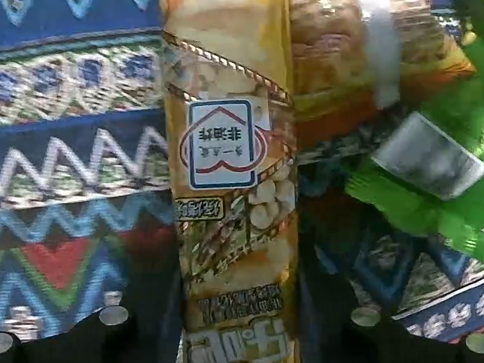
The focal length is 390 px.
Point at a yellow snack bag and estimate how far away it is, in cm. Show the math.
Pixel: (230, 114)
Edge pixels: (178, 234), (297, 227)
Apparent span = √((297 − 178)² + (234 − 227)²) = 119 px
Actual span ≈ 2.9 cm
Depth = focal length × actual span ÷ apparent span = 390 × 2.9 ÷ 119 = 9.5 cm
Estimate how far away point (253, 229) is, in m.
0.09
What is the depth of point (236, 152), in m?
0.09
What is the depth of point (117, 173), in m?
0.12
